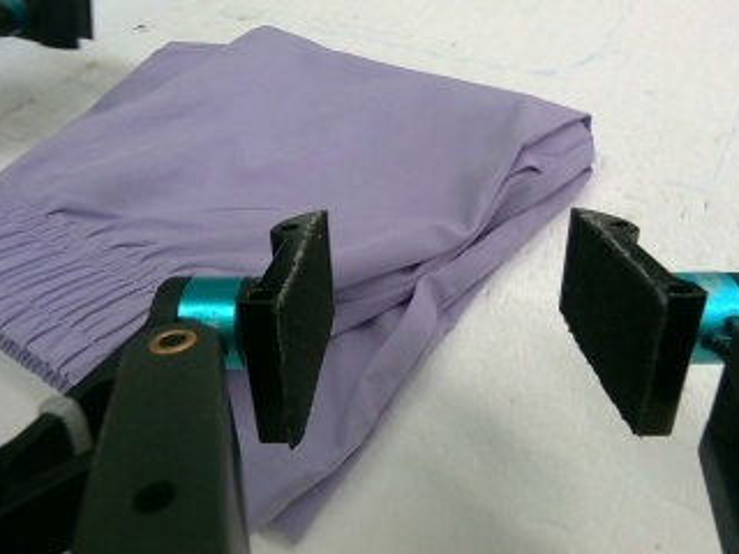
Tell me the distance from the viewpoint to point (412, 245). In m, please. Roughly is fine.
0.16m
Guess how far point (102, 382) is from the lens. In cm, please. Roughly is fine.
8cm
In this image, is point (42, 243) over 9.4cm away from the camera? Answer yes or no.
Yes
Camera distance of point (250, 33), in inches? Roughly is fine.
11in
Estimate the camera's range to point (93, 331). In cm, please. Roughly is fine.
15cm
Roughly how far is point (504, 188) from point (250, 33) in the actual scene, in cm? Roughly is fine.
20cm
